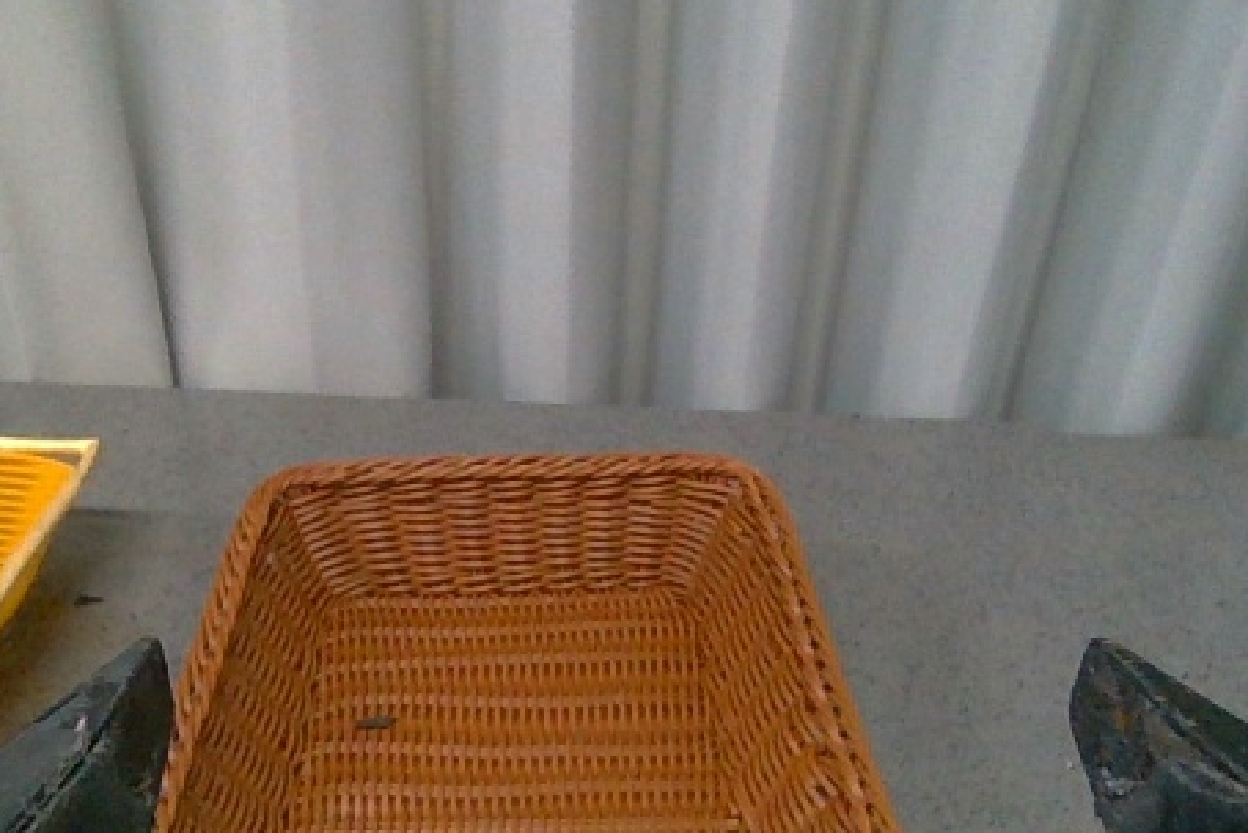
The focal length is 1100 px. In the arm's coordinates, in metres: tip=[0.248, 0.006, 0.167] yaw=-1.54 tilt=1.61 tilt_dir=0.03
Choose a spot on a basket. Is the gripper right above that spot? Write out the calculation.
Basket: at (509, 793)
Going straight down, the gripper lands: below the image
Error right in the image ≈ -0.015 m
Error up in the image ≈ 0.225 m
Image right, in the arm's axes = (cos(yaw), sin(yaw)) = (cos(-1.54), sin(-1.54)) = (0.031, -1.000)
Image up, in the arm's axes = (-sin(yaw), cos(yaw)) = (1.000, 0.031)
Move = error right · image right + error up · image up = -0.015 · (0.031, -1.000) + 0.225 · (1.000, 0.031) = (0.225, 0.022) m
Goal = tip + move = (0.248, 0.006) + (0.225, 0.022) = (0.473, 0.028) m
Length of the move = √(0.225² + 0.022²) = 0.226 m
Lined up (within 0.02 m)? 0.226 ≥ 0.02, so no
